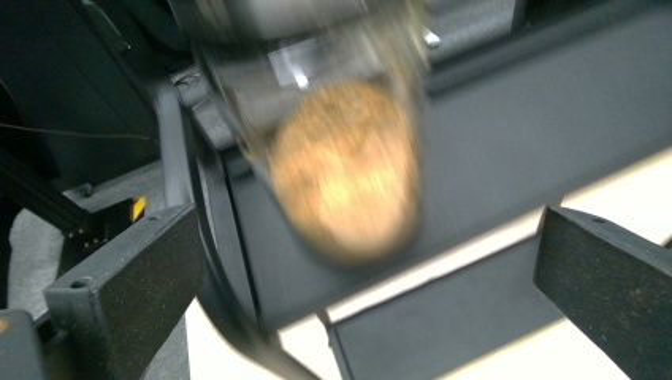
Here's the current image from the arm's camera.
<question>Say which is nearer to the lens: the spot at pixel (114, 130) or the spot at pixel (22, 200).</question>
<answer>the spot at pixel (22, 200)</answer>
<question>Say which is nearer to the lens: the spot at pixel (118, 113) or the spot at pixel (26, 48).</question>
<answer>the spot at pixel (26, 48)</answer>
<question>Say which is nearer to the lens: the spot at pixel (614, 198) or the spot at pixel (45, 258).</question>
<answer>the spot at pixel (614, 198)</answer>
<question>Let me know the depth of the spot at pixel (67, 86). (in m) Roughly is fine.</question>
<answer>approx. 1.3m</answer>
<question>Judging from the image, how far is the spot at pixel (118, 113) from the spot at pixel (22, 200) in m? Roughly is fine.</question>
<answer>approx. 0.5m</answer>
